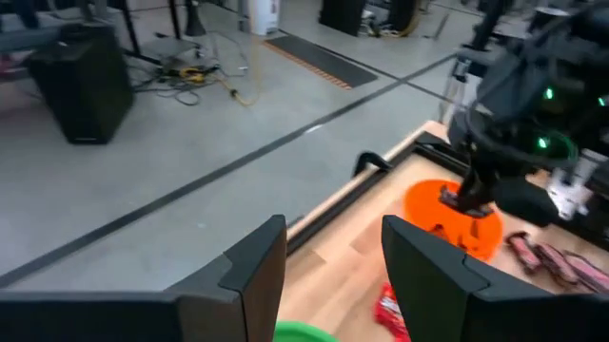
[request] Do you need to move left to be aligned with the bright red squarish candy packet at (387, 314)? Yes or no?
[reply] no
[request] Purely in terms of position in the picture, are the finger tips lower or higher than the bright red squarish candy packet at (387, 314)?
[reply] The finger tips are higher in the picture.
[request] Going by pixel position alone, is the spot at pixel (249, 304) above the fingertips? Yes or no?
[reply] No.
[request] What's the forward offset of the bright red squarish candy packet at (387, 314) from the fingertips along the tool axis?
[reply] Roughly 0.249 m ahead of the tips.
